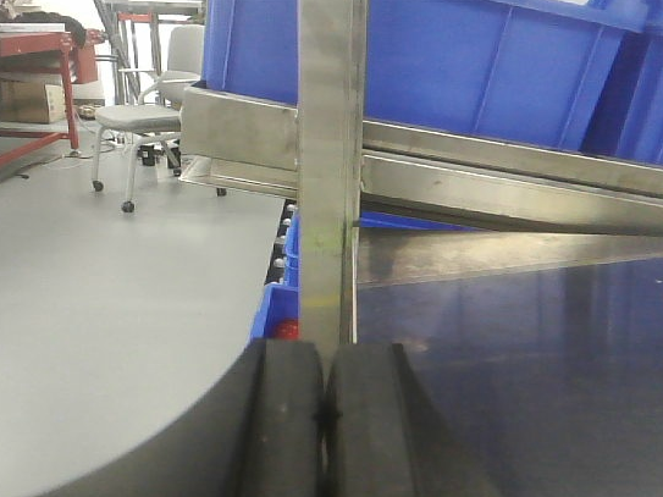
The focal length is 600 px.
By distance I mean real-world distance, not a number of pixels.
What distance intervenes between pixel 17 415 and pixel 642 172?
145.7 cm

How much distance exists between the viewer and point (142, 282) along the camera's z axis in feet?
7.021

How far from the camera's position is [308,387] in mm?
102

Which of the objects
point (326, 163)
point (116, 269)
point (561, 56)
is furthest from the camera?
point (116, 269)

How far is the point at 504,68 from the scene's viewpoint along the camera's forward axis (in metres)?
0.670

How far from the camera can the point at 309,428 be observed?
0.092 metres

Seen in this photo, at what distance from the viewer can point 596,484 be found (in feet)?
0.971

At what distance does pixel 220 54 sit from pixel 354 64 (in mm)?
179

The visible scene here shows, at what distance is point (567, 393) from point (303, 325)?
0.310 meters

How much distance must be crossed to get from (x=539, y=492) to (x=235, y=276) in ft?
6.532

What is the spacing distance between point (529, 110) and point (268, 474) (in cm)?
67.4

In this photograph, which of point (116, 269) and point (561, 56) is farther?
point (116, 269)

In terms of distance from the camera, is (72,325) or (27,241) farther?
(27,241)

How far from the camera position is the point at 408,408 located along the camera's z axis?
93 millimetres

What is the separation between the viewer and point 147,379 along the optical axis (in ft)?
5.332

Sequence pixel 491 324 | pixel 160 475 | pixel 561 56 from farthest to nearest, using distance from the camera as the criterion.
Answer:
pixel 561 56 → pixel 491 324 → pixel 160 475

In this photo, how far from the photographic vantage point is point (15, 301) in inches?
78.66

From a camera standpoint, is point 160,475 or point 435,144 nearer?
point 160,475

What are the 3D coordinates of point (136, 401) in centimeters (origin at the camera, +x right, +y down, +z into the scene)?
(-49.9, 39.0, 154.0)

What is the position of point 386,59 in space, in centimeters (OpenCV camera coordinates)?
(5.9, -20.5, 65.3)

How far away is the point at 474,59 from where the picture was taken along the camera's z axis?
664mm

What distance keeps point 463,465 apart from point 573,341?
1.232ft

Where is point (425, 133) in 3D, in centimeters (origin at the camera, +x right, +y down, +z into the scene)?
(9.9, -12.1, 63.9)
